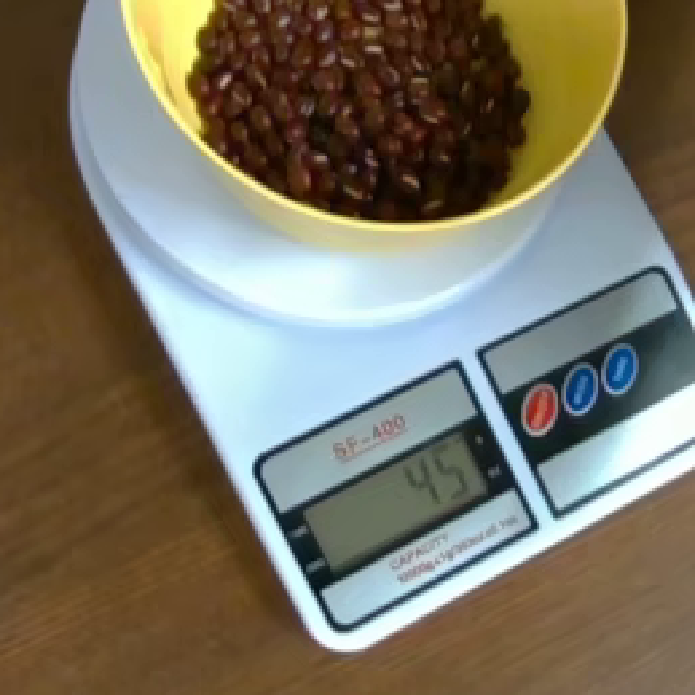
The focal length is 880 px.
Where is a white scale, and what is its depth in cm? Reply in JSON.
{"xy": [454, 395], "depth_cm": 25.7}
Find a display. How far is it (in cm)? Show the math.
Location: (425, 484)
Endpoints: (316, 541), (472, 463)
Span in pixels = sqrt((472 - 316)^2 + (541 - 463)^2) = 174 px
Actual span: about 5.1 cm
Distance = focal length * actual span / span in pixels = 880 * 5.1 / 174 = 25.8 cm
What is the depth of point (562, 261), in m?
0.266
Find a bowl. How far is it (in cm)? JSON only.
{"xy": [572, 89], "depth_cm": 22.7}
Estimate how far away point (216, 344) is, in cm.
24.5
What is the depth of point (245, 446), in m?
0.244
